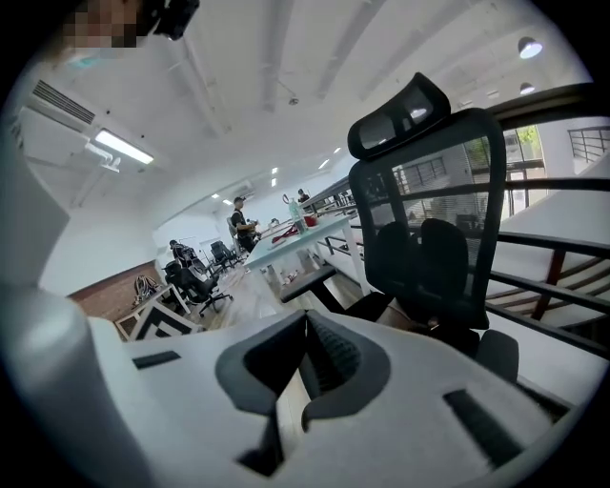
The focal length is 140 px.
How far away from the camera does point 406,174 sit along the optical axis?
32.0cm

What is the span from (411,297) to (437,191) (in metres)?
0.34

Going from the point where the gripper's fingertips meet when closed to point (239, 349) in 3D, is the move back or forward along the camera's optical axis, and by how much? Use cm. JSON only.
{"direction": "back", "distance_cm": 5.2}

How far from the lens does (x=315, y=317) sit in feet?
0.31

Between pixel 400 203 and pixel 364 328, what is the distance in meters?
0.41

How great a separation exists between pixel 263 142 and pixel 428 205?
11.383ft

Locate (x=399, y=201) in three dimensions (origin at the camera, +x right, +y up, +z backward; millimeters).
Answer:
(269, 122, -368)

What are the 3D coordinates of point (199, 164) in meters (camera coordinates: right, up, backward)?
(-2.299, 1.688, -2.411)

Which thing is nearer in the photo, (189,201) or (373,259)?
(373,259)

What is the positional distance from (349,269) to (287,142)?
3073 mm

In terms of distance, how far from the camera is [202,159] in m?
2.40

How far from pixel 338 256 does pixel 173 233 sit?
4044 millimetres

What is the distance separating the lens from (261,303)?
5.519 feet

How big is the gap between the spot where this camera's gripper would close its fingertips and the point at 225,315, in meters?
2.13

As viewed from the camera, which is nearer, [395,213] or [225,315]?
[395,213]

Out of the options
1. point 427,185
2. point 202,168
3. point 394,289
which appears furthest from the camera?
point 202,168

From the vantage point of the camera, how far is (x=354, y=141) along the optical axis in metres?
0.42

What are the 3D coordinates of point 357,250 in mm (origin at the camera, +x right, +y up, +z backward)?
(366, -49, -1008)

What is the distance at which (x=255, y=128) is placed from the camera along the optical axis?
2.55 m

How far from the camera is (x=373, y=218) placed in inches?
19.04

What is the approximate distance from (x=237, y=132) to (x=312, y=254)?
10.061ft

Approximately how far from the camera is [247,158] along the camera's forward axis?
2717 millimetres

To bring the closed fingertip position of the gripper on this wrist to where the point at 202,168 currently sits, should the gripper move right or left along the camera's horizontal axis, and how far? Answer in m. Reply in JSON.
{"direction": "left", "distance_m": 2.232}

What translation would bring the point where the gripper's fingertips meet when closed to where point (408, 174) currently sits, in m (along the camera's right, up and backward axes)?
(0.275, 0.236, -0.208)

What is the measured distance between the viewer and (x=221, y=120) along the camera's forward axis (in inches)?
80.09

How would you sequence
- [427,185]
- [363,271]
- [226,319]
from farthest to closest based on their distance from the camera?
[226,319] → [363,271] → [427,185]

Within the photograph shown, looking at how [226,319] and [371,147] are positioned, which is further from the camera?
[226,319]
